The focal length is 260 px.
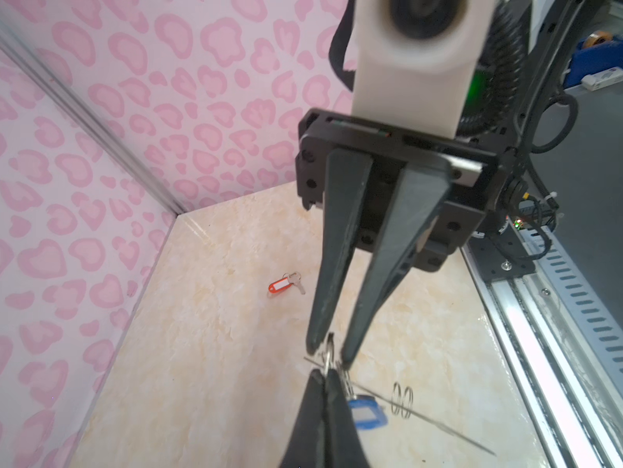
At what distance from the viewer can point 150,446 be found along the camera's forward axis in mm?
428

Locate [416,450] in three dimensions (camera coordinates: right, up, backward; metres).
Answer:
(0.126, -0.242, -0.309)

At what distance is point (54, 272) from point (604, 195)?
98.3 centimetres

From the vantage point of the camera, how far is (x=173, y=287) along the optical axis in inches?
24.84

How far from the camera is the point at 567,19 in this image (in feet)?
0.732

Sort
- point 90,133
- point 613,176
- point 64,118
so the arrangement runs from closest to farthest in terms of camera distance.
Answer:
point 613,176 → point 64,118 → point 90,133

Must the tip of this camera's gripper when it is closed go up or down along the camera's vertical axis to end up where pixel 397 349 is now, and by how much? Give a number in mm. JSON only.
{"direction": "down", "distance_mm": 108}

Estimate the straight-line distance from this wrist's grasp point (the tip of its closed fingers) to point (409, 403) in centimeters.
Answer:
31.6

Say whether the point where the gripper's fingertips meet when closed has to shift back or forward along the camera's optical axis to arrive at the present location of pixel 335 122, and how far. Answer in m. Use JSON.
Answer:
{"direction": "forward", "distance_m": 0.042}

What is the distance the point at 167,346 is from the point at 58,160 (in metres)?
0.435

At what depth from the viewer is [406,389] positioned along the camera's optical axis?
0.348m

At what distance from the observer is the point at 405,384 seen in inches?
13.86

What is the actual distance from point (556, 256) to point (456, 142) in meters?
0.390

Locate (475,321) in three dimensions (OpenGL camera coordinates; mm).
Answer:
(234, -117, -364)

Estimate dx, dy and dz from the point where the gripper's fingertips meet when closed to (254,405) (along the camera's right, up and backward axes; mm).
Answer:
(-90, -195, -313)

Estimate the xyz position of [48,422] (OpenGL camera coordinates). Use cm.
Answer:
(-46.0, -30.9, -47.6)

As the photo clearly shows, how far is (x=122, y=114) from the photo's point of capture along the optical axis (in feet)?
2.114

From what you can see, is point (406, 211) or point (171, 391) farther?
point (171, 391)

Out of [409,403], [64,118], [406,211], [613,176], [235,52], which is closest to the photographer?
[406,211]

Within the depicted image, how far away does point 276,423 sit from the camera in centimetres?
38.2

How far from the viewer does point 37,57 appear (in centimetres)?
55.3

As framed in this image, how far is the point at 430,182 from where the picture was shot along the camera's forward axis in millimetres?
109

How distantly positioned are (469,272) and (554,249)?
0.123 metres

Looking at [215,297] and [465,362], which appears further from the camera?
[215,297]

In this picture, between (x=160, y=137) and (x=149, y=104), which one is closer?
(x=149, y=104)

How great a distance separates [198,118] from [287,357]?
1.835 ft

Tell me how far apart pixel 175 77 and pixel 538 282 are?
769mm
